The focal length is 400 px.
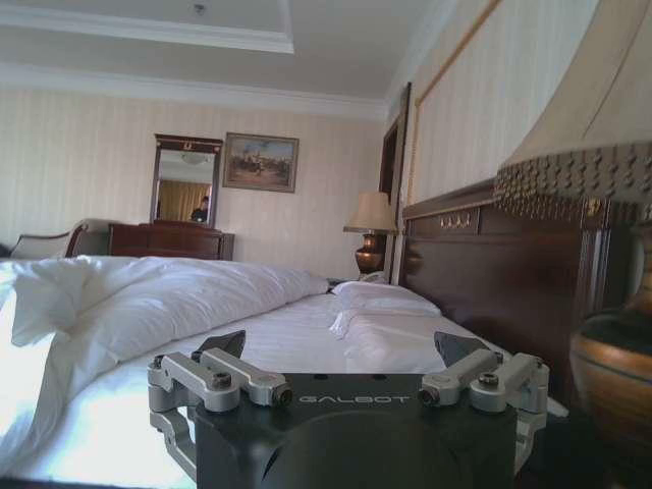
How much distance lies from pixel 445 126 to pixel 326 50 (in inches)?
65.67

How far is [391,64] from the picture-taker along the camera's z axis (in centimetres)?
349.0

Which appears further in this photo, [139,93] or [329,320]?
[139,93]

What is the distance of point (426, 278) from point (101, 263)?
5.018ft

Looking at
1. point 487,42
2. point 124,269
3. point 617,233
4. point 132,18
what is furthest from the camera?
point 132,18

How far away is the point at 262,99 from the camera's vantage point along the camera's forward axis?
173.28 inches

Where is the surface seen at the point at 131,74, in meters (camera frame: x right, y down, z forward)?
(-2.052, -1.870, 4.298)

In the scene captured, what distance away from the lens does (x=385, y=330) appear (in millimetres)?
1164

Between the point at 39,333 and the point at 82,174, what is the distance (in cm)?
430.6

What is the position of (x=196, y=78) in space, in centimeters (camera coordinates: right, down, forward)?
(-133.9, -180.4, 425.7)

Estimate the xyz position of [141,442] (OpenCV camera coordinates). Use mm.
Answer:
(-374, 407, 822)

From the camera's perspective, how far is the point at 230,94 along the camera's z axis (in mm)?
4397

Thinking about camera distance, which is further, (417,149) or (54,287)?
(417,149)

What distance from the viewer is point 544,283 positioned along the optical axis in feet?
3.386

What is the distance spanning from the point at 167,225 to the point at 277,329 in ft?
10.752

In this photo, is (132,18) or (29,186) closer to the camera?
(132,18)

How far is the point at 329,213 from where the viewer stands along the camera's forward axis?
4.435 m

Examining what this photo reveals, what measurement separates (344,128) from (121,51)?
2.306 meters

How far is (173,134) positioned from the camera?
440.0cm

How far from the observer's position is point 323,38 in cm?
312.3

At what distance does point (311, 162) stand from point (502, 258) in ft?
11.028

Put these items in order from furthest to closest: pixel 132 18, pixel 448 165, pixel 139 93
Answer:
1. pixel 139 93
2. pixel 132 18
3. pixel 448 165

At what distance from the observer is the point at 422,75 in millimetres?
2870
